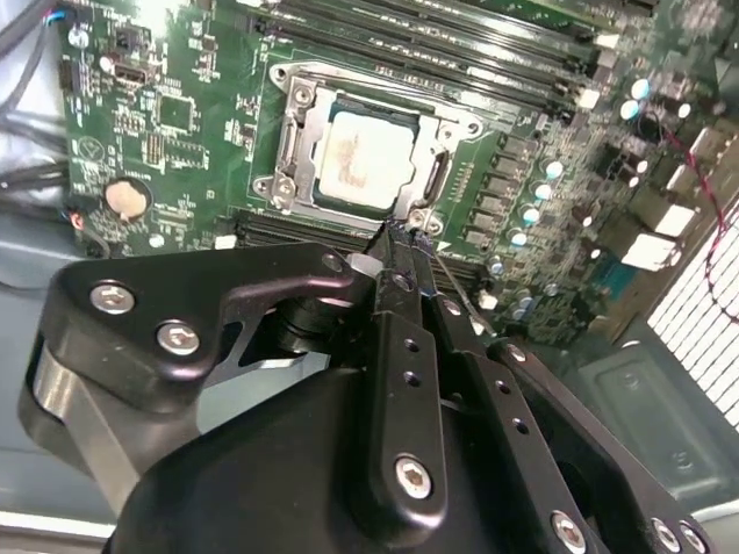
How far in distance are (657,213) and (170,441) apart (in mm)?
238

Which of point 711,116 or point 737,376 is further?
point 711,116

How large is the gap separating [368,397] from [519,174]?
0.190 meters

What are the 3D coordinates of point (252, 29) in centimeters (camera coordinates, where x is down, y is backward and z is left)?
(-10.6, -19.4, 5.0)

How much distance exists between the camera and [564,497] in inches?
2.78

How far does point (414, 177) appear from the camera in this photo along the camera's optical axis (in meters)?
0.228

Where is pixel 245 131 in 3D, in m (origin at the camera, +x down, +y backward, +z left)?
(-0.070, -0.221, 0.060)

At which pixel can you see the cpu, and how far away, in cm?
[359, 162], 22.2 cm

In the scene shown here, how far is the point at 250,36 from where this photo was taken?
199 millimetres

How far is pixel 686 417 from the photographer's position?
0.660 ft

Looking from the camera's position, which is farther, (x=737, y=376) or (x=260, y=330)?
(x=737, y=376)

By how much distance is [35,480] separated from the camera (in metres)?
0.147

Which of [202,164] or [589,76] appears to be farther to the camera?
[202,164]

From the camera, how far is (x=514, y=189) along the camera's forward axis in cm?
23.9

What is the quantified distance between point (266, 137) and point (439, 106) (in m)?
0.084

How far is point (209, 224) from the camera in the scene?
0.814 feet

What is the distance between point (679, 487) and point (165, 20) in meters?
0.285

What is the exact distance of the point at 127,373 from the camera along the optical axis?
6.5 centimetres

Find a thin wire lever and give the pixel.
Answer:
(461, 293)
